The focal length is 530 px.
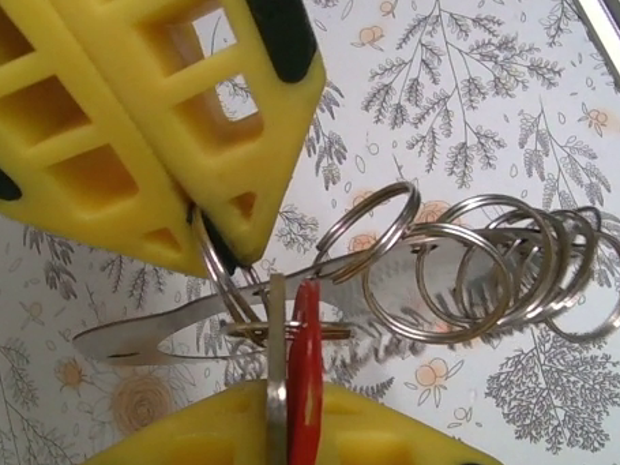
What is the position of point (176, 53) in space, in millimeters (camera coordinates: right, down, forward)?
(-18, -23, 68)

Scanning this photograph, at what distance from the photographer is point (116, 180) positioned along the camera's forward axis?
79mm

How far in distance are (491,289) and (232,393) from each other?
0.216m

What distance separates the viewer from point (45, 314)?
335mm

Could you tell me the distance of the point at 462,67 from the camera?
0.298 metres

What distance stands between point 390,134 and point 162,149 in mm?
246

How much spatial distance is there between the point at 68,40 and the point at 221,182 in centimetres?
2.7

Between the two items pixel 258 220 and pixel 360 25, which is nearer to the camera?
pixel 258 220

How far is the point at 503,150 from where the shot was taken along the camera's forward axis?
0.288m

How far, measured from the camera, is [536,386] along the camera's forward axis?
0.272 meters

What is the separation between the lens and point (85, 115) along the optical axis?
0.070 m

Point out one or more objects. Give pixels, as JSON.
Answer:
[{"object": "red-headed key", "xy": [305, 342]}, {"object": "flat metal strip", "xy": [130, 338]}, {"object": "silver key", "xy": [275, 336]}, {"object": "keyring", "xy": [224, 281]}]

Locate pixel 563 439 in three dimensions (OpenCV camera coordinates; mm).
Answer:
(122, 100, 267)

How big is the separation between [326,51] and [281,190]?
0.260 metres

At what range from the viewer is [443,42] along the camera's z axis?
0.302m

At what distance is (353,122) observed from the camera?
1.007 feet

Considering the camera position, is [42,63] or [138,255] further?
[138,255]
